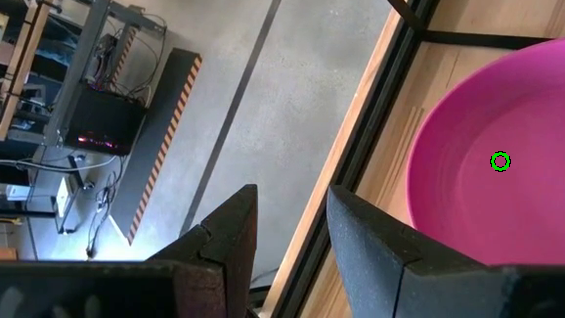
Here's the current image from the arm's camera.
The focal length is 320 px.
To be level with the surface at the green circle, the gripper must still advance 11.9 centimeters.
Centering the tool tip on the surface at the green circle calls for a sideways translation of 16.2 centimeters to the right.
